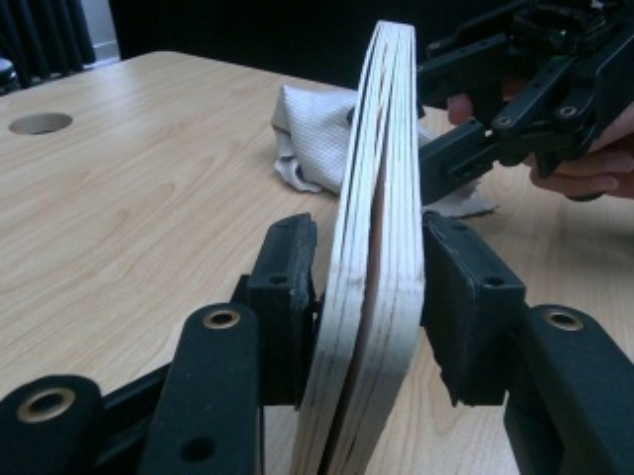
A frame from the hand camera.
> Find the distance between the white cloth at pixel [319, 135] and the camera. I need it in mm.
Roughly 309 mm.
> Depth of point [151, 139] from the viewer? I need it in mm.
Roughly 370 mm.
> Please compute the straight-line distance between point [593, 367] and the white cloth at pixel [319, 135]. I need it in mm.
Roughly 269 mm.
> How much larger is the depth of point [401, 141] than that of point [593, 367]? I need it in mm.
Roughly 34 mm.
> How far from the camera would you say point [181, 92] is? I need it in mm.
Roughly 466 mm.
> Compared with point [498, 452], is point [506, 94] farther from the camera? Answer yes or no.
Yes.
> So how far away from us is point [535, 181] in this picture? I need it in mm.
Roughly 246 mm.
> Between point [401, 141] and point [181, 92], how far is it? I need it in mm.
Roughly 430 mm.
